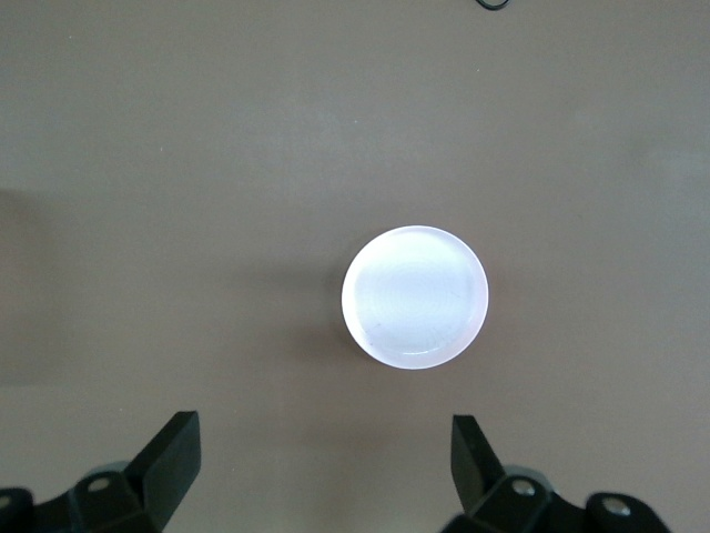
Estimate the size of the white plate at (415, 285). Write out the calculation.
Real span ≈ 18.4 cm
Opposite edges: (342, 297), (487, 297)
Apparent span = 487 − 342 = 145 px
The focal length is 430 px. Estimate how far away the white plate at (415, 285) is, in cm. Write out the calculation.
Distance = focal length × real span ÷ apparent span = 430 × 18.4 ÷ 145 = 54.6 cm
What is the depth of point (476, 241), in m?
0.549
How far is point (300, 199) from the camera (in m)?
0.538
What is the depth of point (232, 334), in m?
0.563
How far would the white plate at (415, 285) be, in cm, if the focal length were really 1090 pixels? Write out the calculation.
Distance = focal length × real span ÷ apparent span = 1090 × 18.4 ÷ 145 = 138.3 cm
